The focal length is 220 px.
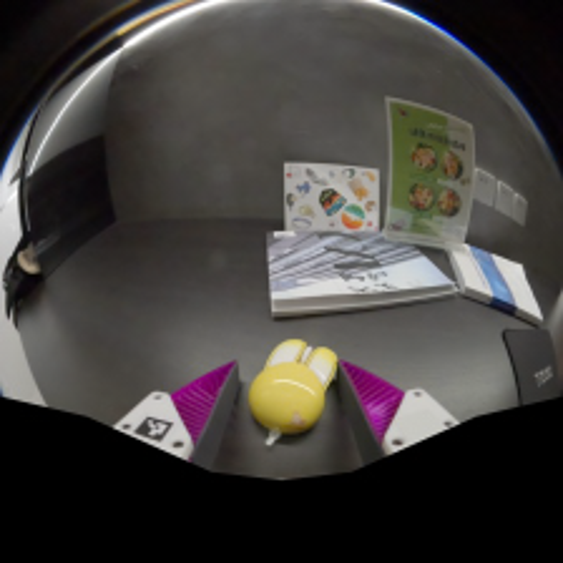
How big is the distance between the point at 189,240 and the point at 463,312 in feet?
1.812

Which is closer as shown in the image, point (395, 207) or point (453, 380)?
point (453, 380)

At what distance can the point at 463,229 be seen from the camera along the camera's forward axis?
354 mm

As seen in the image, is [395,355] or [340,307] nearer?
[395,355]

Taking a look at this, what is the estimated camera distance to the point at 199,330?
0.247 meters

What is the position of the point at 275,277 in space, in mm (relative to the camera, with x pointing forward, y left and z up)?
(310, 9, 4)

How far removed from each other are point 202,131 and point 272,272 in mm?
435

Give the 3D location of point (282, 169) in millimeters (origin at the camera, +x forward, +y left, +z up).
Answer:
(468, -2, 260)

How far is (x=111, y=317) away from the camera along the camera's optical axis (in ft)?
0.833

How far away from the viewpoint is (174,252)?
415mm

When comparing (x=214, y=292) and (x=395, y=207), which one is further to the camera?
(x=395, y=207)

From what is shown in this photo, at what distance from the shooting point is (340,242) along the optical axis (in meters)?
0.407

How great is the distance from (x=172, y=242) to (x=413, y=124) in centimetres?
57.6

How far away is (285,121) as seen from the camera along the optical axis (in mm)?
400

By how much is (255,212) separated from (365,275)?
34.5 cm

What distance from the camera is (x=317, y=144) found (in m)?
0.418

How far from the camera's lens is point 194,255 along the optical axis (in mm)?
402

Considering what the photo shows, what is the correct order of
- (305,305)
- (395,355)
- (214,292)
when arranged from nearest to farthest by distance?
(395,355)
(305,305)
(214,292)

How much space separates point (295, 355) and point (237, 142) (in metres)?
0.495

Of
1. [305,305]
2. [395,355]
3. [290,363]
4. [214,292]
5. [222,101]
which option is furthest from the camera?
[222,101]

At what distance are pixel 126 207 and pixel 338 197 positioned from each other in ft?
2.348

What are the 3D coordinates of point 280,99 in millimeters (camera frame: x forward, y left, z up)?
(368, 4, 411)

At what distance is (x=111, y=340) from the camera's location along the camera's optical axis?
0.220 meters
